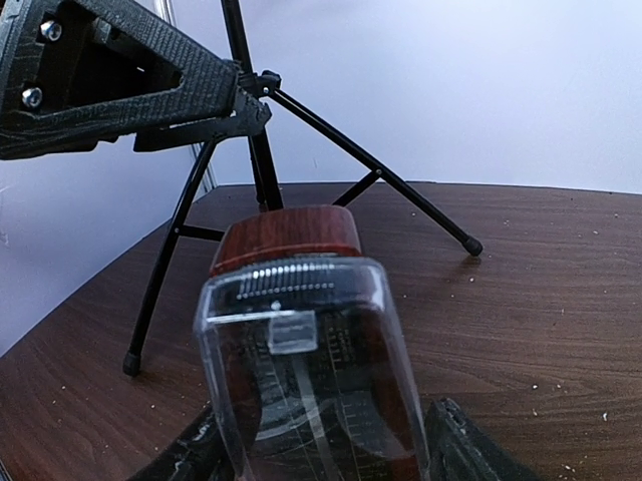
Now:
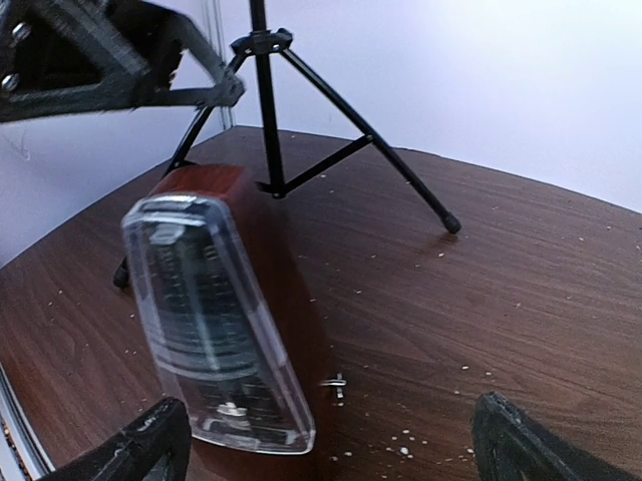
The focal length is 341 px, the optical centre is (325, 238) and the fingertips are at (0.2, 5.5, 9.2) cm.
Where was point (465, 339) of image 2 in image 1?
[524, 358]
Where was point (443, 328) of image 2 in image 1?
[499, 352]
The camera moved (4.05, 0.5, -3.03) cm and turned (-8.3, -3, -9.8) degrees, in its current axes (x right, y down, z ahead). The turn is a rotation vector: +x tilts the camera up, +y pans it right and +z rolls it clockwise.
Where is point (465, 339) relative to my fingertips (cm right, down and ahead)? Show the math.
In image 1: (524, 358)
Lens distortion: too large to triangulate
Depth ≈ 28.2 cm
Right of the camera ≈ 12.7 cm
Down from the camera ≈ 9.2 cm
From the fingertips = (right, down, depth) - fingertips = (12.7, 9.2, 28.2) - (0.2, 5.5, 9.2) = (12.5, 3.7, 19.0) cm
Would the fingertips close on that exact spot? no
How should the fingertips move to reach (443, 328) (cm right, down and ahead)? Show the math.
In image 1: (499, 352)
Lens distortion: too large to triangulate
Depth ≈ 29.5 cm
Right of the camera ≈ 10.9 cm
Down from the camera ≈ 8.3 cm
From the fingertips = (right, down, depth) - fingertips = (10.9, 8.3, 29.5) - (0.2, 5.5, 9.2) = (10.7, 2.8, 20.3) cm
Would the fingertips close on that exact spot? no
